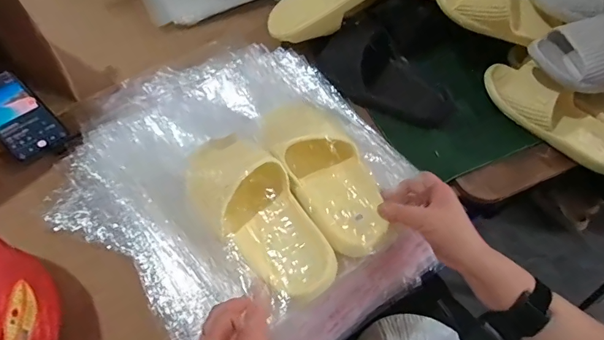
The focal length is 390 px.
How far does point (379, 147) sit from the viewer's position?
1.853 feet

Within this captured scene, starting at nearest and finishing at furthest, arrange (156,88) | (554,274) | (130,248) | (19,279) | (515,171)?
(19,279) < (130,248) < (515,171) < (156,88) < (554,274)

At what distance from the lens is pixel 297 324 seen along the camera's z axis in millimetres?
427

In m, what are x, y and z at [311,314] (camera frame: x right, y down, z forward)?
(0.012, 0.162, 0.434)

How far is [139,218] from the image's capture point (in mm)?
515

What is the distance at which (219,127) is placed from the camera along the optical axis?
601 mm

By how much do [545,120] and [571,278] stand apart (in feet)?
3.25

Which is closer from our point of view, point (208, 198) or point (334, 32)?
point (208, 198)

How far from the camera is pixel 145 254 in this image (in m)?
0.50

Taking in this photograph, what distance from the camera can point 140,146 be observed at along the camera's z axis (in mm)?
572

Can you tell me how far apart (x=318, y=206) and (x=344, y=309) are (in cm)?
12.7

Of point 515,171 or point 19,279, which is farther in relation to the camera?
point 515,171

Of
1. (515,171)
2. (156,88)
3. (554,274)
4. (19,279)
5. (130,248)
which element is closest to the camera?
(19,279)

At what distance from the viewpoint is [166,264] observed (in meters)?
0.49

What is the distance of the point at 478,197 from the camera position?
0.54 m

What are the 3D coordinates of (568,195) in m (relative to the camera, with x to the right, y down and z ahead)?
(0.951, 0.091, 1.279)

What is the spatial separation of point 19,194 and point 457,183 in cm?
60.9

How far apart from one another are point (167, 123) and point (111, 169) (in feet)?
0.33

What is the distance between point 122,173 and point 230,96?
194 mm

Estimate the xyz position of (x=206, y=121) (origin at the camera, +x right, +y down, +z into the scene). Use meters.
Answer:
(-0.140, -0.072, 0.607)

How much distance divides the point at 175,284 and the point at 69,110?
1.155ft

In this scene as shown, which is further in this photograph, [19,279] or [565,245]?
[565,245]

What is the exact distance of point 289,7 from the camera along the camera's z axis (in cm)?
72.7
